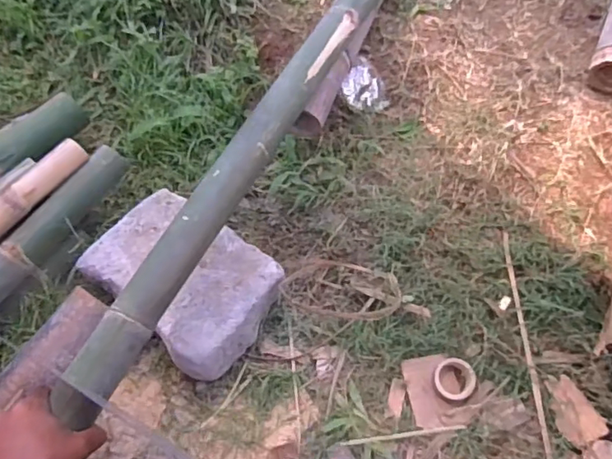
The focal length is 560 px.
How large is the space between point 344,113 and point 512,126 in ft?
0.889

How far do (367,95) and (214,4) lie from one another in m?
0.370

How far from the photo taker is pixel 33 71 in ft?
3.612

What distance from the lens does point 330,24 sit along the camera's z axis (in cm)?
83.7

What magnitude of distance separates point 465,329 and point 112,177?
590 millimetres

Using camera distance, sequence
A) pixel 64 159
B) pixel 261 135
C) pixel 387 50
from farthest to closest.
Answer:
pixel 387 50, pixel 64 159, pixel 261 135

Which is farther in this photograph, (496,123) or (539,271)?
(496,123)

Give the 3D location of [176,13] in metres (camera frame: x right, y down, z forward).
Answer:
(-0.250, -0.417, 1.083)

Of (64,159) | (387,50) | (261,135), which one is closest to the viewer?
(261,135)

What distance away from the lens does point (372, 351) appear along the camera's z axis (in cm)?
81.8

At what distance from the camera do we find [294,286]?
2.886 ft

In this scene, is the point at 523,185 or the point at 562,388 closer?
the point at 562,388

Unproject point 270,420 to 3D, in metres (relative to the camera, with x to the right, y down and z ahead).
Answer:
(-0.049, 0.263, 0.770)

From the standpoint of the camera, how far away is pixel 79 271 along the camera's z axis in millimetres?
837

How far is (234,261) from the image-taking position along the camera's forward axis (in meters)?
0.805

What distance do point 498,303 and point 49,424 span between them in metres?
0.592

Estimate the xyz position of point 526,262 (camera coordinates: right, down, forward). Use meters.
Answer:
(0.313, 0.047, 0.794)

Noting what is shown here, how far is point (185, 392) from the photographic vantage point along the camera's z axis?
799 mm

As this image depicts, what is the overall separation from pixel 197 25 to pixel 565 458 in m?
0.945

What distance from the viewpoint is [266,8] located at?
106.1 cm

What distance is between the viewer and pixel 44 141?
90.9 centimetres

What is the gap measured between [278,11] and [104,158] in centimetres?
43.7

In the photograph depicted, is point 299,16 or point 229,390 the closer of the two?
point 229,390
